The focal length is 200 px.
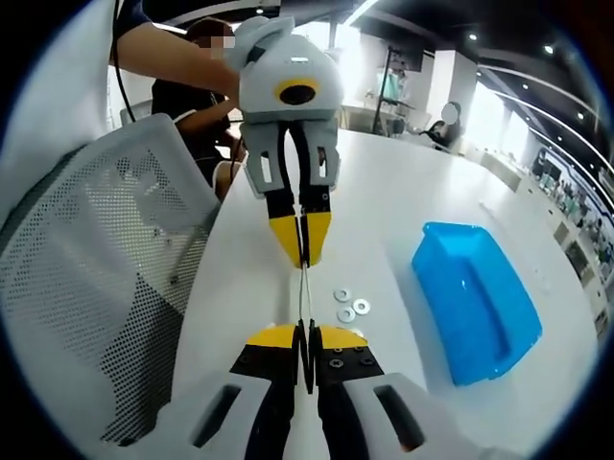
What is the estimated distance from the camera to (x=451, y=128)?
1596 mm

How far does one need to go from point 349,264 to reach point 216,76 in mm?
248

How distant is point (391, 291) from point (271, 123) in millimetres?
188

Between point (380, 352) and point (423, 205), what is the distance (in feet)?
0.90

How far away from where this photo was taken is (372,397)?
0.05m

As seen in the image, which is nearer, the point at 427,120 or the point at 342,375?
the point at 342,375

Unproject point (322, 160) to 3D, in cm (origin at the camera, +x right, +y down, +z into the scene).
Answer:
(1.2, -6.3, 16.2)

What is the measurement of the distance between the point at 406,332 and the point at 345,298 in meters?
0.07

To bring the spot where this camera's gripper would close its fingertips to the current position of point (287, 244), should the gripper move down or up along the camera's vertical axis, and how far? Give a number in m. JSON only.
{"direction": "up", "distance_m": 0.054}

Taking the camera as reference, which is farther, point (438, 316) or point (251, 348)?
point (438, 316)

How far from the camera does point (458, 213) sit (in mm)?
318

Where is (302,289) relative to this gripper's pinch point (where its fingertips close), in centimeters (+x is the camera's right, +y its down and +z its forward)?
(-0.9, -1.2, 5.2)

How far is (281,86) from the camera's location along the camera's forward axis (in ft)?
0.33

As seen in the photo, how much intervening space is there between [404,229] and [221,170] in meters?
0.64

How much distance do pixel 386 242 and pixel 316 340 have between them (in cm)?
17.3

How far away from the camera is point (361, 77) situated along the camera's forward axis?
9.126ft

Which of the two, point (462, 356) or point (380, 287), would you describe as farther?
point (380, 287)

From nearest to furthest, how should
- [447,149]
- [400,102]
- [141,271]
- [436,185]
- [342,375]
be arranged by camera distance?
[342,375] → [141,271] → [436,185] → [400,102] → [447,149]

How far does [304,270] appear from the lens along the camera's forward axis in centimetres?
17.5

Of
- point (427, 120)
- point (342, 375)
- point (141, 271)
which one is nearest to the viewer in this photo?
point (342, 375)

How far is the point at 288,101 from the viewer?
0.366ft

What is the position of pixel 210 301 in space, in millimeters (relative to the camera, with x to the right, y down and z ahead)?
(-86, 59, 158)

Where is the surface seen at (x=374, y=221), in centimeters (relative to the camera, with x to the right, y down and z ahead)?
(9.0, -1.8, 26.5)

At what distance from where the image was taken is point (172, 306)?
0.541ft

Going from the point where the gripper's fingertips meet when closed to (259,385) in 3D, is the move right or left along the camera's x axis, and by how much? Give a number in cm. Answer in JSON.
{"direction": "left", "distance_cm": 2.1}

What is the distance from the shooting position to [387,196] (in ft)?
1.06

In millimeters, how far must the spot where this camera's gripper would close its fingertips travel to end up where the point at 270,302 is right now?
54
